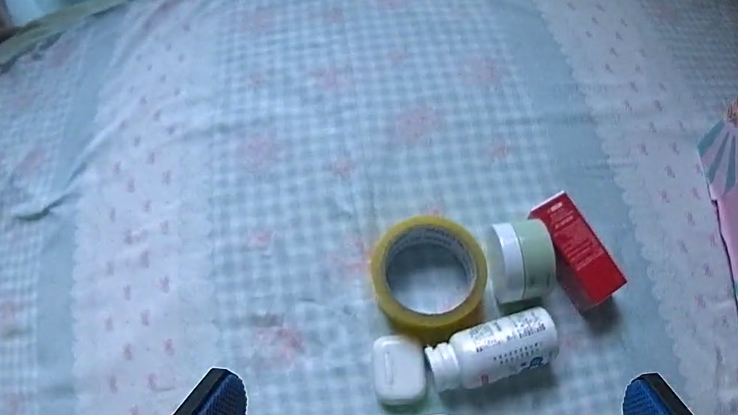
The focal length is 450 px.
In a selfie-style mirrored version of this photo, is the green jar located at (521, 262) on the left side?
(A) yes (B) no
A
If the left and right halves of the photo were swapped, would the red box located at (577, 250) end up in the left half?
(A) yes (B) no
A
